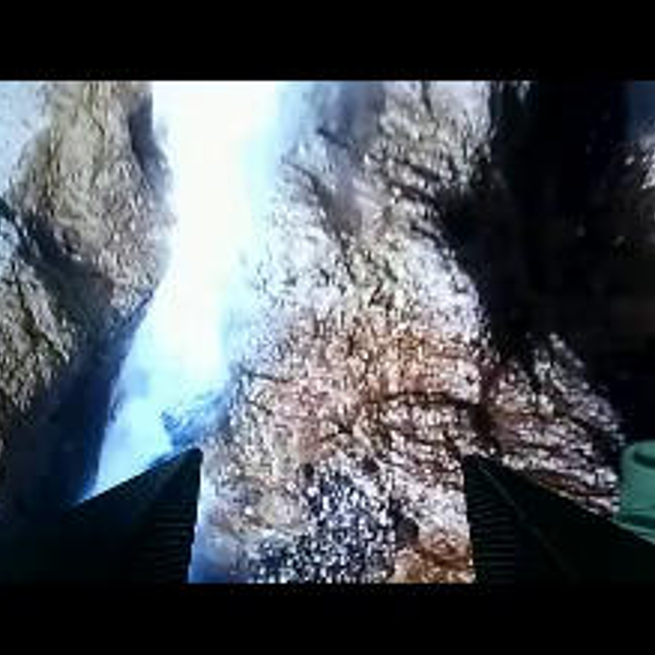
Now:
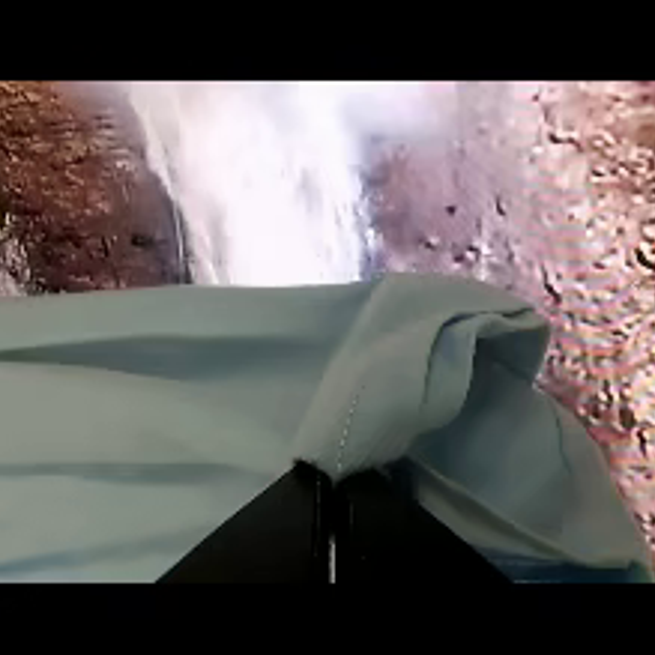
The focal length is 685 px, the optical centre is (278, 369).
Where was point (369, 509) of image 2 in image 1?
on the gripper
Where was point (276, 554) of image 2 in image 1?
on the gripper
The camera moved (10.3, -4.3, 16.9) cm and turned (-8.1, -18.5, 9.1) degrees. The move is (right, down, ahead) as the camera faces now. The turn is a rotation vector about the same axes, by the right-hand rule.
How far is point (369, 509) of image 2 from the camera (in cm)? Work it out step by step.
Same point in image 1: it moves with the camera, so can't triangulate
Estimated depth ≈ 12.8 cm
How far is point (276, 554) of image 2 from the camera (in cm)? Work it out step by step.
Same point in image 1: it moves with the camera, so can't triangulate
Estimated depth ≈ 10.9 cm
